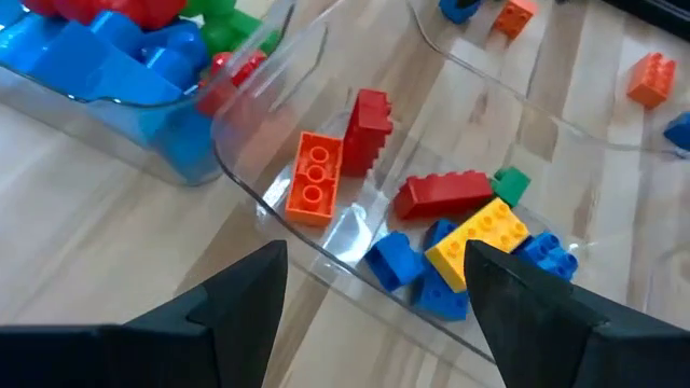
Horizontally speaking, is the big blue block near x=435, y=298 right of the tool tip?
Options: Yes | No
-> Yes
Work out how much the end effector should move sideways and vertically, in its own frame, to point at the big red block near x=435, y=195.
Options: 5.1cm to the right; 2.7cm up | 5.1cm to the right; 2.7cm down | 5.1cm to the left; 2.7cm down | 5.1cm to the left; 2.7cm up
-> 5.1cm to the right; 2.7cm down
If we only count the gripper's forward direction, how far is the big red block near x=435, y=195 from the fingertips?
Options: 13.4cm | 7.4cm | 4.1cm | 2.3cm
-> 13.4cm
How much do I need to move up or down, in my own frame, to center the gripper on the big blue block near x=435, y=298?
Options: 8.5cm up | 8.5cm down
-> 8.5cm down
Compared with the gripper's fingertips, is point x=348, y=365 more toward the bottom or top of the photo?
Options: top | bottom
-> bottom
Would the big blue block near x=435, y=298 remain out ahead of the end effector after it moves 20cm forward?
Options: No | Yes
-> No
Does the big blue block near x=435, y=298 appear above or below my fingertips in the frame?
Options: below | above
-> below
